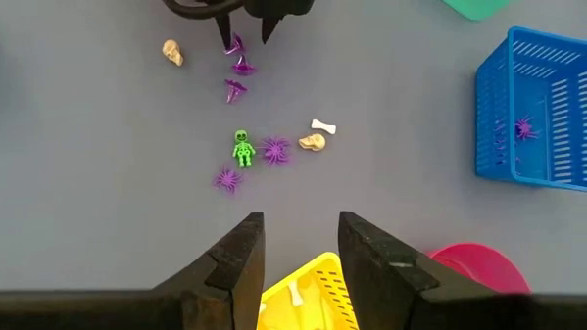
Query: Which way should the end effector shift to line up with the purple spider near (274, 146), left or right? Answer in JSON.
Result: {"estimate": "left"}
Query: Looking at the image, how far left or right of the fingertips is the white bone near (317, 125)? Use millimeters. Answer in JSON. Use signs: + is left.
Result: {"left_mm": -32}
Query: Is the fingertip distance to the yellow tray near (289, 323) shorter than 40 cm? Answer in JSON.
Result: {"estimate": true}
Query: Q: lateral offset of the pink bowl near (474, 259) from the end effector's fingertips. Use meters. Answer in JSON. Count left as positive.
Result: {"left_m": -0.177}
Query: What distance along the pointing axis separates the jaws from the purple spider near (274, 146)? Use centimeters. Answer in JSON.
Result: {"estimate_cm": 19.8}
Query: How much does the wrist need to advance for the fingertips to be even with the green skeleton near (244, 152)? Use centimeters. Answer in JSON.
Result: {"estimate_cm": 18.8}
